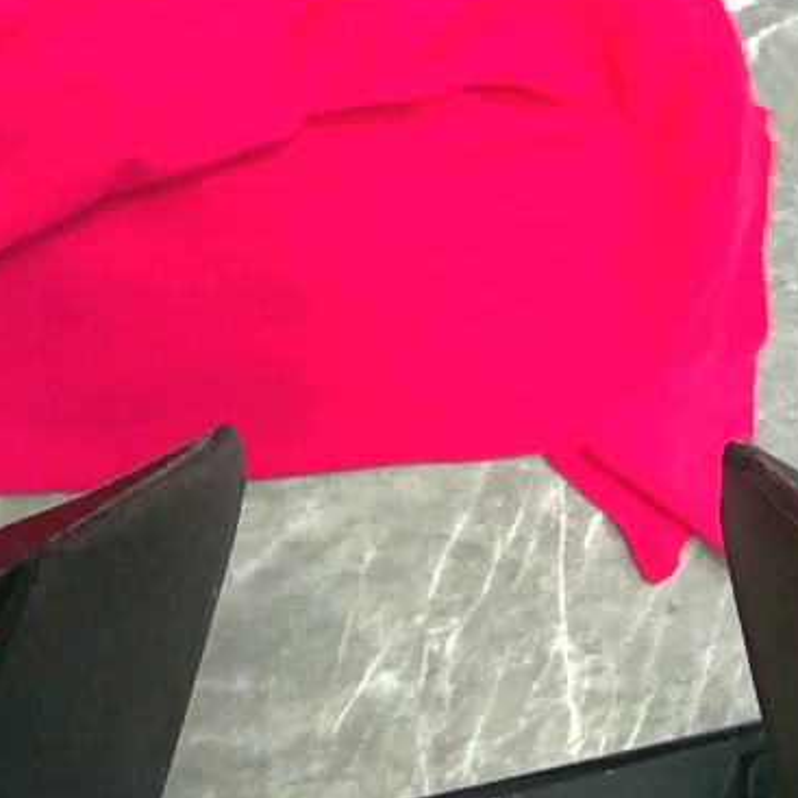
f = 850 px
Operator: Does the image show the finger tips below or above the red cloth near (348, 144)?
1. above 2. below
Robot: 2. below
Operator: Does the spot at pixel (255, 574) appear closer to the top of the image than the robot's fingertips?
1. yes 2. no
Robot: 2. no
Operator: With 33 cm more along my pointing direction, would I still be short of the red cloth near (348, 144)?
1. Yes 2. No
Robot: 2. No
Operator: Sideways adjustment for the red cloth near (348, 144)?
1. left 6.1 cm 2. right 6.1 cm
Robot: 1. left 6.1 cm
